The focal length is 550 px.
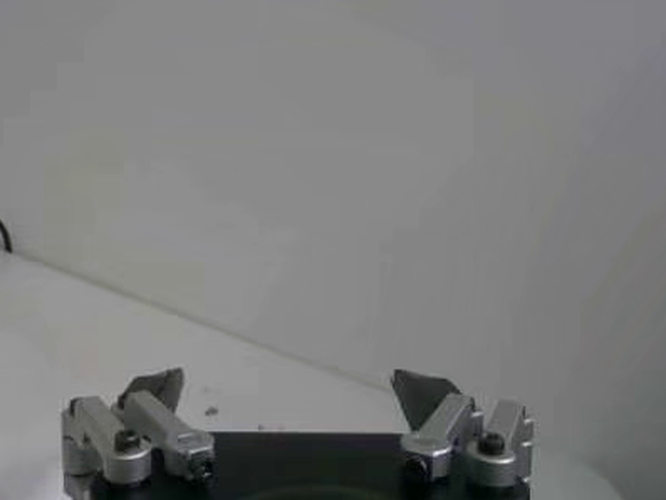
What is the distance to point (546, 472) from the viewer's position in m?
0.486

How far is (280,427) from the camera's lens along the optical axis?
16.45 inches

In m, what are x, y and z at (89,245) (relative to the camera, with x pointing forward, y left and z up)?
(0.563, 0.262, 0.004)

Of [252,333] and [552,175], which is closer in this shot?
[552,175]

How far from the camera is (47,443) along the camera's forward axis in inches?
12.26

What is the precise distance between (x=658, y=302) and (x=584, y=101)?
17.9 centimetres

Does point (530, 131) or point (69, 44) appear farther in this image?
point (69, 44)

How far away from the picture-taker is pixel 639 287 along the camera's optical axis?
49.2cm

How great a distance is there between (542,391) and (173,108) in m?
0.436

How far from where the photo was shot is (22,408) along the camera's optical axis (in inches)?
13.10

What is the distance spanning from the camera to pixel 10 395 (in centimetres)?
34.1

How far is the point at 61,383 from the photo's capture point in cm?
37.3

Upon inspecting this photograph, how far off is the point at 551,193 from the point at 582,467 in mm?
247

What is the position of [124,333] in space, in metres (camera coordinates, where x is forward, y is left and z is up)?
(0.479, 0.189, -0.075)

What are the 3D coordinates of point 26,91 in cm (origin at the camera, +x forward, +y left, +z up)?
(54.5, 32.6, 16.9)

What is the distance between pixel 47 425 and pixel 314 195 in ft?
0.981

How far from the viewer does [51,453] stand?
30.5cm

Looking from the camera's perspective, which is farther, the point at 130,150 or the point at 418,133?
the point at 130,150

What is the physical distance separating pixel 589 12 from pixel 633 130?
100mm

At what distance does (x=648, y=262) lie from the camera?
488mm

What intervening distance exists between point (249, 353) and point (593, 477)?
321mm
